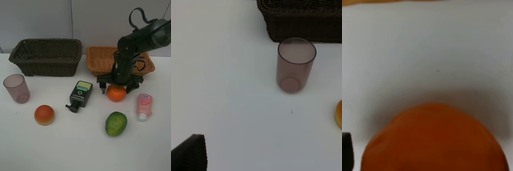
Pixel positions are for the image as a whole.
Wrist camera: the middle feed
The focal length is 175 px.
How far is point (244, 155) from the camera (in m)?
0.319
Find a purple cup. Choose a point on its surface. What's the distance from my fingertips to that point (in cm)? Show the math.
Where the fingertips would meet: at (276, 137), depth: about 11.7 cm
Purple cup: at (296, 65), depth: about 32.2 cm
Forward = object depth - fingertip depth = 32.2 - 11.7 = 20.5 cm
Right of the fingertips: about 4.7 cm
Down from the fingertips: about -6.2 cm
Total distance = sqrt(forward^2 + right^2 + down^2) = sqrt(20.5^2 + 4.7^2 + (-6.2)^2) = 21.9 cm
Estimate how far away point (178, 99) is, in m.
0.384
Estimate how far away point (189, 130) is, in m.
0.345
